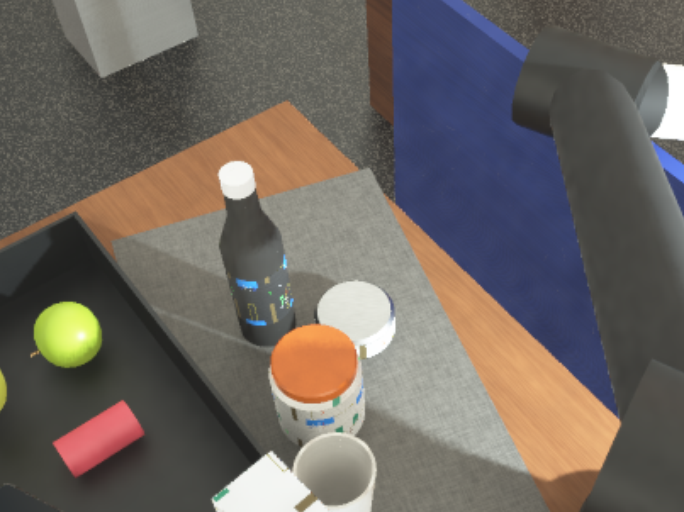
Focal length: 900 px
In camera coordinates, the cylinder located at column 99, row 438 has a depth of 857 mm.
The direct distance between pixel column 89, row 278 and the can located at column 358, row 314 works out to 315 mm.
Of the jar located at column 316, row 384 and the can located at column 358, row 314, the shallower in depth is the jar.
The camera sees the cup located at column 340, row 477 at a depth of 809 mm.
